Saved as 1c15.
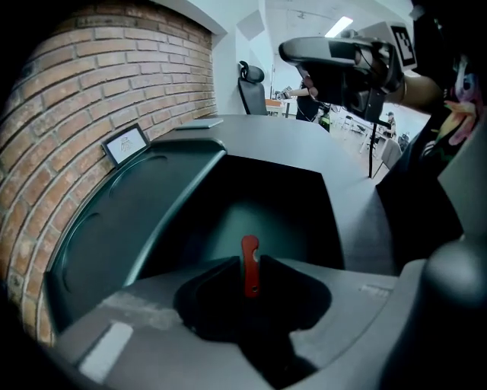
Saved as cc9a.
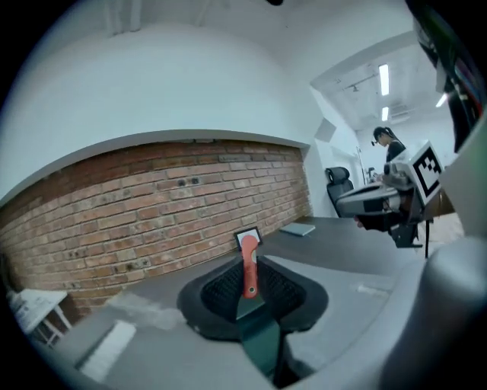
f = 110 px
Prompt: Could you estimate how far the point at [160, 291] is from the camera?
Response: 13.3 inches.

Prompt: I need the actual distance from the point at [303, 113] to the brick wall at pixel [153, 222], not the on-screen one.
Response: 58.2 inches.

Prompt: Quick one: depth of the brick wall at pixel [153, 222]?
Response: 18.2 inches.

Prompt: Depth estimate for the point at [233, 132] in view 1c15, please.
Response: 15.6 inches.

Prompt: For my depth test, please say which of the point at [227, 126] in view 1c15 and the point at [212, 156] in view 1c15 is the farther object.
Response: The point at [227, 126] in view 1c15.

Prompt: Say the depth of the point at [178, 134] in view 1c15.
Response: 16.6 inches.

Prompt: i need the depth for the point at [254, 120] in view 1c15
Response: 21.2 inches.

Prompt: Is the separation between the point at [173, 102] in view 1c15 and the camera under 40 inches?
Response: Yes.

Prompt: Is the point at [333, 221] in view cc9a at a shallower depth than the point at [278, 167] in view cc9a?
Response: Yes.

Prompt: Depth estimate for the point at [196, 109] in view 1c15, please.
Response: 24.2 inches.

